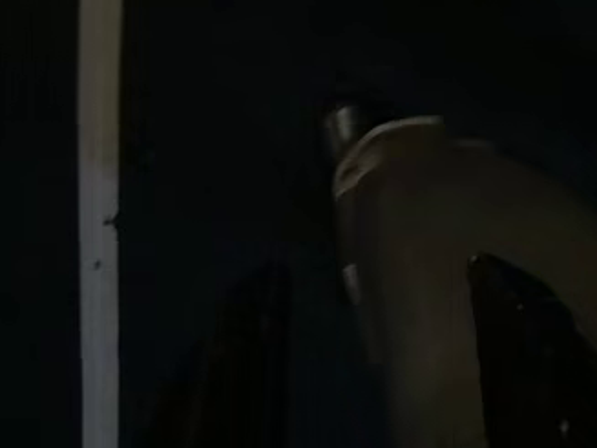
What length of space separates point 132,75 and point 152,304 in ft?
0.645

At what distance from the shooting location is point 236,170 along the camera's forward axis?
0.627 m

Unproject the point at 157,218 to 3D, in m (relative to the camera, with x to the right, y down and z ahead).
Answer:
(-0.119, -0.005, 0.633)

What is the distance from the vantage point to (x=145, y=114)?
2.014 feet

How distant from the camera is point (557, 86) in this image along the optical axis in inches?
23.51

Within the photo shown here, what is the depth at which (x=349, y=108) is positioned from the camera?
613 millimetres

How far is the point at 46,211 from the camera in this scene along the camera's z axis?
62.6 centimetres

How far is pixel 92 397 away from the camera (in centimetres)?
66.5

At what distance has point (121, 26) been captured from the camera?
23.52 inches

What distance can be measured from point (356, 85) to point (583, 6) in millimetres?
197

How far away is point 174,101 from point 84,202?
4.49 inches

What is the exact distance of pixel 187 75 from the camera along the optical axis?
60.9 centimetres

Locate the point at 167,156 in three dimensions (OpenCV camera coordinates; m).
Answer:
(-0.110, -0.057, 0.622)

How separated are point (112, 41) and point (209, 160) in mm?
124

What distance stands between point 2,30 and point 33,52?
0.094ft

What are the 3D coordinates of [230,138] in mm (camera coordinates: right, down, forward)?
(-56, -73, 621)

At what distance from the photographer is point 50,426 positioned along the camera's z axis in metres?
0.667

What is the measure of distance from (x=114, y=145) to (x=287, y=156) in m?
0.145

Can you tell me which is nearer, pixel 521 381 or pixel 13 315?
pixel 521 381
